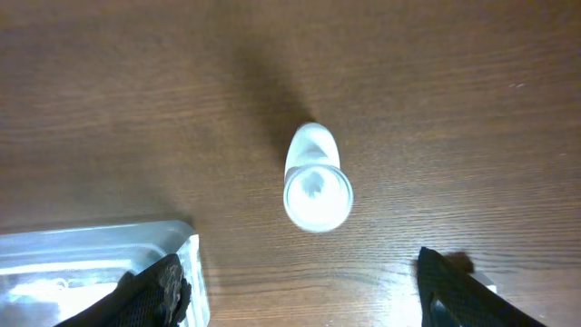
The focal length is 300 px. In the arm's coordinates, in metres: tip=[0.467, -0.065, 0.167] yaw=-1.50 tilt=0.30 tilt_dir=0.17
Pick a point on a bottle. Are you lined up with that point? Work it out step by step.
Bottle: at (318, 194)
Where the gripper would land: (295, 176)
Error right in the picture ≈ 0.012 m
Error up in the picture ≈ 0.015 m, after correcting for the viewing angle (in raw pixels, the point is below the landing spot)
Picture right, in the arm's axes = (cos(yaw), sin(yaw)) = (cos(-1.50), sin(-1.50)) = (0.071, -0.997)
Picture up, in the arm's axes = (-sin(yaw), cos(yaw)) = (0.997, 0.071)
Move = error right × picture right + error up × picture up = 0.012 × (0.071, -0.997) + 0.015 × (0.997, 0.071) = (0.016, -0.011) m
Goal = tip + move = (0.467, -0.065) + (0.016, -0.011) = (0.483, -0.076) m
Length of the move = √(0.016² + (-0.011)²) = 0.019 m
Lined up (within 0.02 m)? 0.019 < 0.02, so yes
